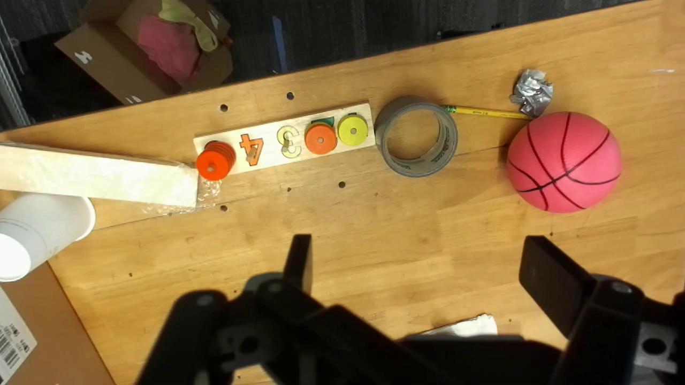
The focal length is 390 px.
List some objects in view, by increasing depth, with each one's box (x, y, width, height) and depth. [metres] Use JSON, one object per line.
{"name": "white cup", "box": [0, 193, 95, 89], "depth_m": 0.411}
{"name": "pink basketball", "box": [506, 112, 116, 101], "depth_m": 0.428}
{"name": "orange ring", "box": [196, 141, 40, 40], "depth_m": 0.430}
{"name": "wooden plank", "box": [0, 143, 197, 64], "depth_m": 0.439}
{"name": "orange ring", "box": [305, 123, 32, 32], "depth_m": 0.467}
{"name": "yellow ring", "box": [337, 114, 31, 32], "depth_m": 0.470}
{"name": "wooden plank", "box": [193, 103, 182, 72], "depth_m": 0.472}
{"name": "crumpled foil ball", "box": [510, 70, 43, 47], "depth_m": 0.476}
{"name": "cardboard box", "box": [0, 263, 114, 122], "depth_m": 0.488}
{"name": "gray duct tape roll", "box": [374, 96, 84, 82], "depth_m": 0.489}
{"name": "wooden plank", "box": [0, 0, 685, 384], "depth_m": 0.570}
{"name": "cardboard box", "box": [55, 0, 177, 104], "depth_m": 0.979}
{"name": "pink cloth", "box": [138, 16, 63, 70], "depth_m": 1.103}

